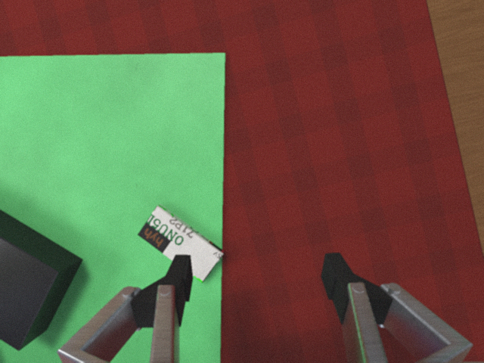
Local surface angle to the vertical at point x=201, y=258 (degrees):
90
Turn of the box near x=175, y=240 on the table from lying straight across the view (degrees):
36
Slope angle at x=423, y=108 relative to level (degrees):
0
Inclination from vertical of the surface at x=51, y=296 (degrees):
0
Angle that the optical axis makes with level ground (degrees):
83
